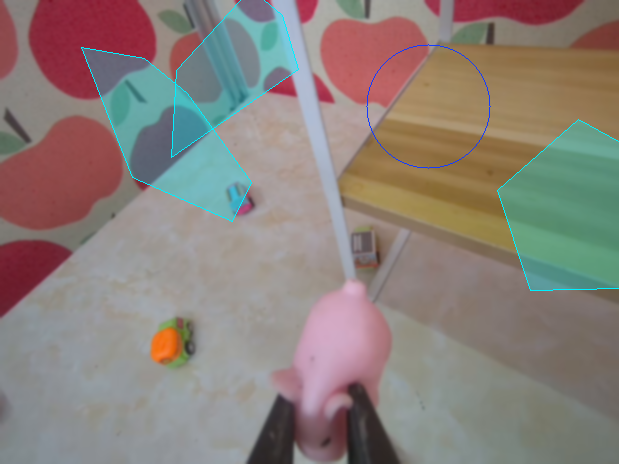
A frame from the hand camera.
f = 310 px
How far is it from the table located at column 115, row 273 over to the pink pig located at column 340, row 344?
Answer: ~45cm.
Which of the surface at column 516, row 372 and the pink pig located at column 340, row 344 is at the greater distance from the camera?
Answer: The surface at column 516, row 372.
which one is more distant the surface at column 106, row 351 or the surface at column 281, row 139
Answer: The surface at column 281, row 139.
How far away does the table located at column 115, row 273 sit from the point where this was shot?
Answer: ~44cm.
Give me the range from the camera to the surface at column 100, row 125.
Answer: ~52cm.
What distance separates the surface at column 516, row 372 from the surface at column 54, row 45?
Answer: ~67cm.
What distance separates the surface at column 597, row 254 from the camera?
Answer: ~14cm.
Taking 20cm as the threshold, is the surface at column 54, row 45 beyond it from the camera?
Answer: Yes.
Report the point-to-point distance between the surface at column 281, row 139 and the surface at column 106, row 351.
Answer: ~38cm.
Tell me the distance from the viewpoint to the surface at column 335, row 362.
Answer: ~9cm.
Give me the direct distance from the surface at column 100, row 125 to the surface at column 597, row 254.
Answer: ~64cm.
